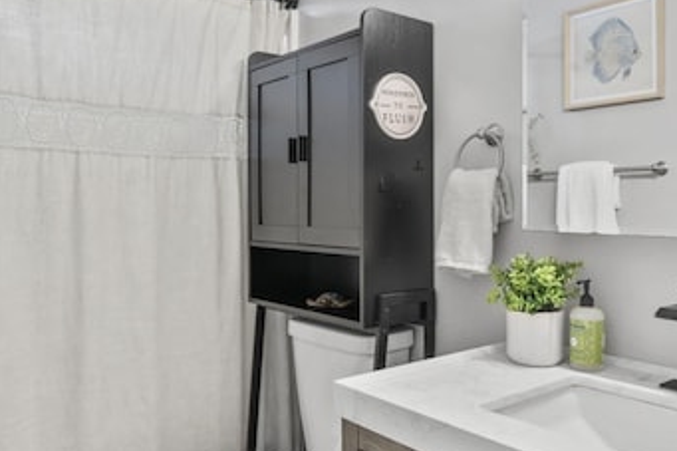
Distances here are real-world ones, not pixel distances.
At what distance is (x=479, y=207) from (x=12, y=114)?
4.44ft

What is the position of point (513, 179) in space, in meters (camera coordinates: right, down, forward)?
(0.45, -0.12, 1.59)

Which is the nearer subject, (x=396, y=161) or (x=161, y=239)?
(x=396, y=161)

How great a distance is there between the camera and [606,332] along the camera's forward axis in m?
1.39

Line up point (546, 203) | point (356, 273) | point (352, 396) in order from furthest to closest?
point (356, 273)
point (546, 203)
point (352, 396)

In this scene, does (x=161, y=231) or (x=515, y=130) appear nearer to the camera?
(x=515, y=130)

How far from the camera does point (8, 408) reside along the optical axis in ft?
6.14

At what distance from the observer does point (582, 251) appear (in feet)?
4.71

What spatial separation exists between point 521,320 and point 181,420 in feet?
4.21

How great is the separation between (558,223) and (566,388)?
38 centimetres

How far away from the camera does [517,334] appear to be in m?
1.37

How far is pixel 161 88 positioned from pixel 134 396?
3.26ft

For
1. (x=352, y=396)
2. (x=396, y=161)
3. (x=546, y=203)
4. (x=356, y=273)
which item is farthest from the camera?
(x=356, y=273)

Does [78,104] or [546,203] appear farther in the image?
[78,104]

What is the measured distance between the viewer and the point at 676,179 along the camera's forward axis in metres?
1.22

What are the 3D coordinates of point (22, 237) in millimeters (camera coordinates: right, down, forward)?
(-907, 34, 1897)

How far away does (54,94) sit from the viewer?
194cm

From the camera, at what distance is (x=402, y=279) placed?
1.75 m

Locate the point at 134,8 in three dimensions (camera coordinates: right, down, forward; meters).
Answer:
(-0.65, -0.69, 2.07)

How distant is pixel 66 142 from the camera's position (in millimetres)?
1957

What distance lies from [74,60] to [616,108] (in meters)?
1.56

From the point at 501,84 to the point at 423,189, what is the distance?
0.37 meters

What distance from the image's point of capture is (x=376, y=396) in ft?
3.72
